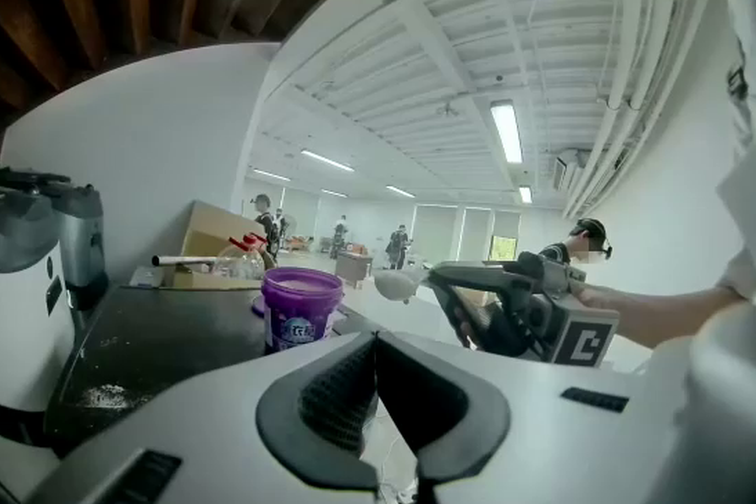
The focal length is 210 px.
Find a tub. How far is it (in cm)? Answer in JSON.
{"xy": [301, 309], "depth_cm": 34.2}
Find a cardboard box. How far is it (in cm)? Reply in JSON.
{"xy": [214, 243], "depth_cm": 115.0}
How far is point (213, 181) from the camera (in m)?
1.244
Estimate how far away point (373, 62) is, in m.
1.598
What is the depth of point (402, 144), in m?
3.315
